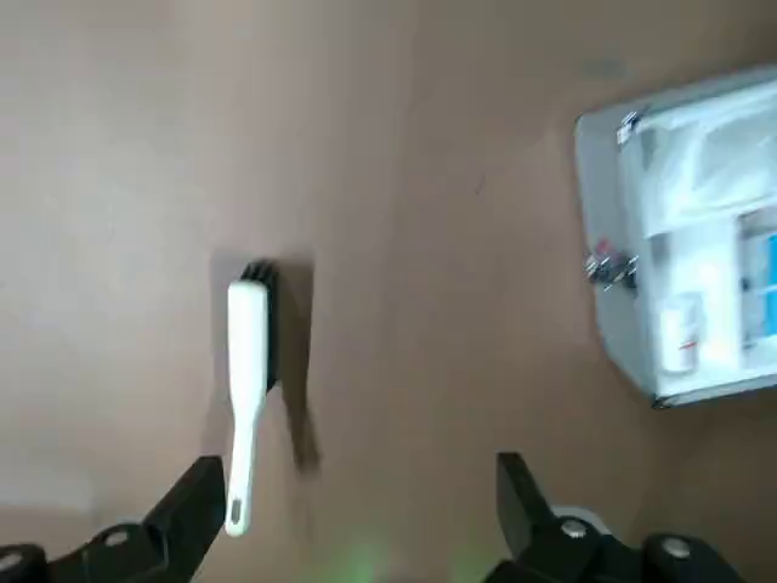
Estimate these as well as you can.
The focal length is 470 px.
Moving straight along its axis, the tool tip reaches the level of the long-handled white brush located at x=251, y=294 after 30.3 centimetres.
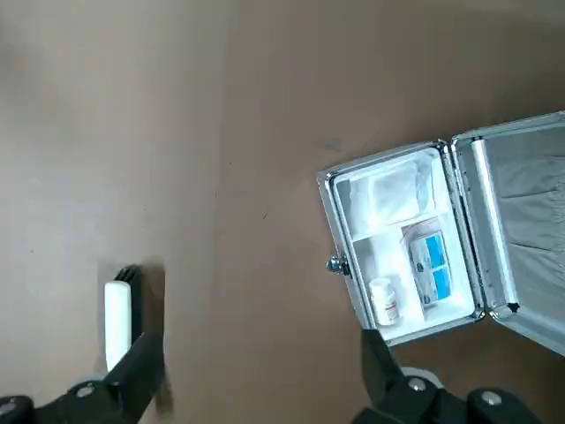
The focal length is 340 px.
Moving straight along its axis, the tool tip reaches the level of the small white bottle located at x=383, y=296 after 29.9 centimetres.
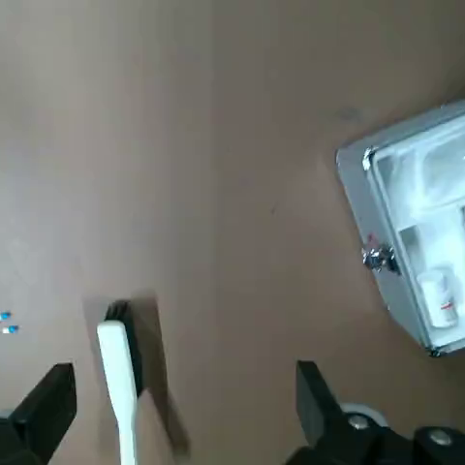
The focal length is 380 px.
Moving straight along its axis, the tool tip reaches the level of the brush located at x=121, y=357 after 33.7 centimetres.
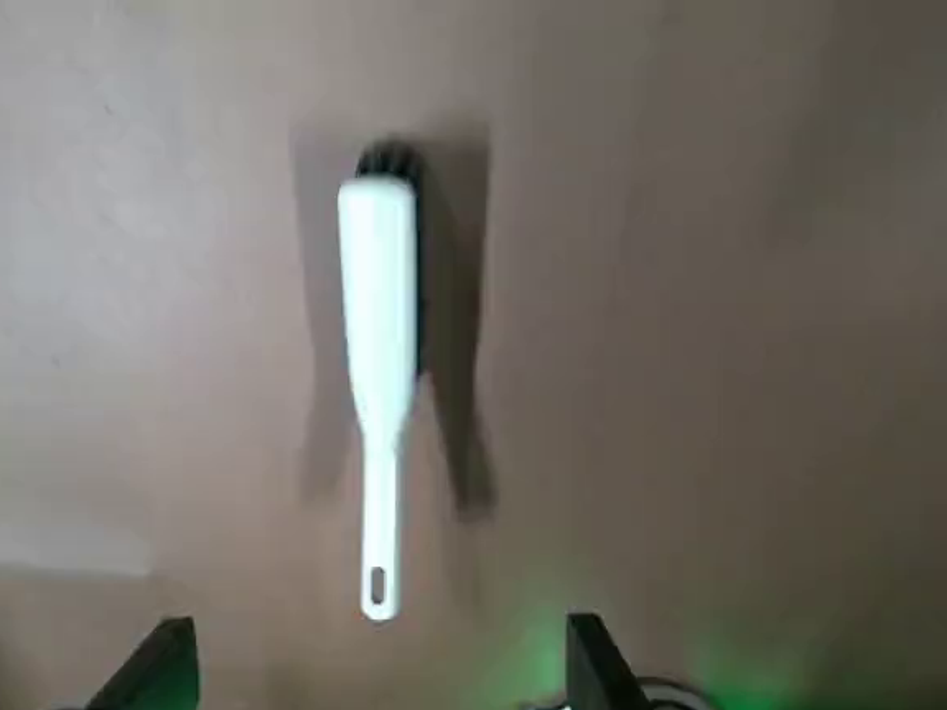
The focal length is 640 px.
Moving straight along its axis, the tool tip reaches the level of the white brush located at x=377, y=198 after 17.4 centimetres.
